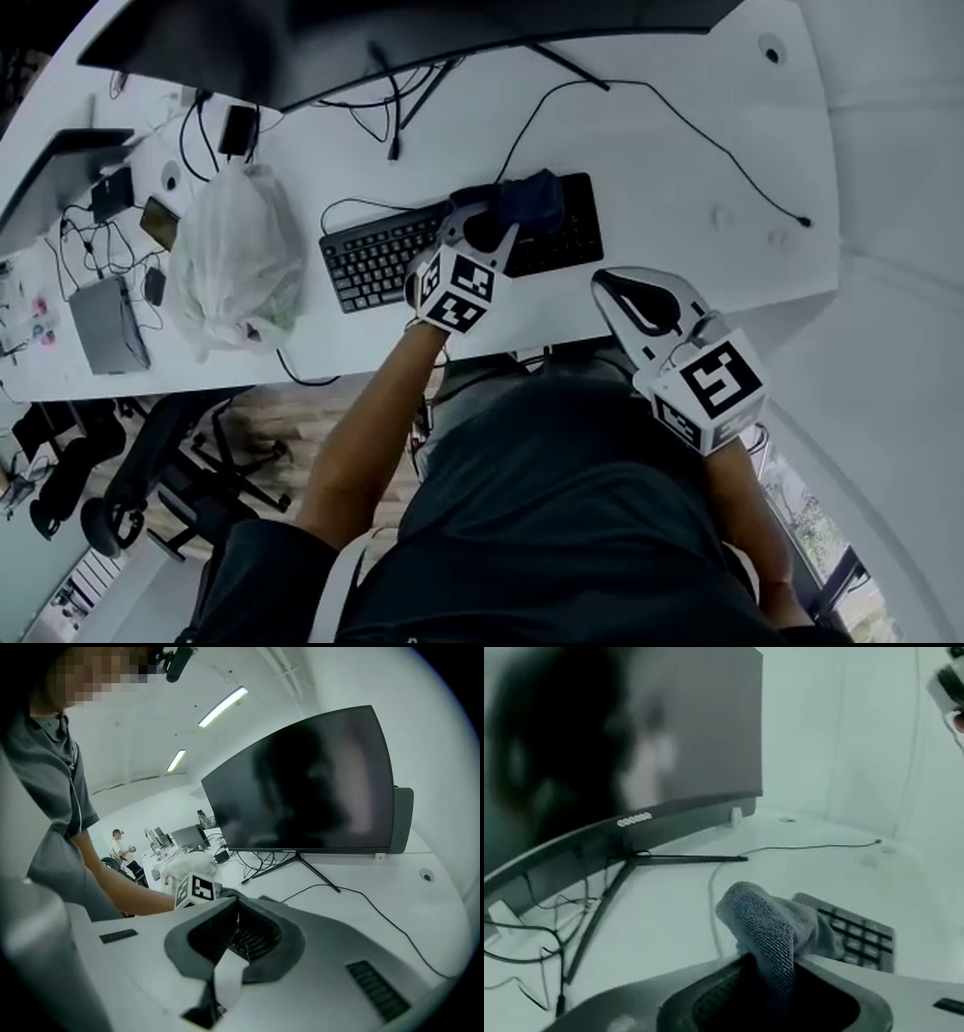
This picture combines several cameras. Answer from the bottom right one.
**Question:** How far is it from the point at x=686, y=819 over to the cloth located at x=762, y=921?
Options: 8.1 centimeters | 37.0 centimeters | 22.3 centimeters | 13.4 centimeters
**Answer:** 37.0 centimeters

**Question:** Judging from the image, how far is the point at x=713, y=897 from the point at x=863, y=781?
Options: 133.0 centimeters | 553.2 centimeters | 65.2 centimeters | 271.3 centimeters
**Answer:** 65.2 centimeters

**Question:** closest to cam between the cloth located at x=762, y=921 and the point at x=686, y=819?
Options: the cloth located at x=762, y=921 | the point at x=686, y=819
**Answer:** the cloth located at x=762, y=921

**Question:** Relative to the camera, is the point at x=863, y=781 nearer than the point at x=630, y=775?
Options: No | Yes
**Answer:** No

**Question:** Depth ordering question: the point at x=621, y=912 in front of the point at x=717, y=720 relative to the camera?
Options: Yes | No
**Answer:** Yes

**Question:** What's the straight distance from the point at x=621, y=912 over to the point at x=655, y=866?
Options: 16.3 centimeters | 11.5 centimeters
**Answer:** 11.5 centimeters

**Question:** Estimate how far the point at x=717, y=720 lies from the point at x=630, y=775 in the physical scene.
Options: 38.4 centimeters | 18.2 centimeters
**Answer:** 18.2 centimeters

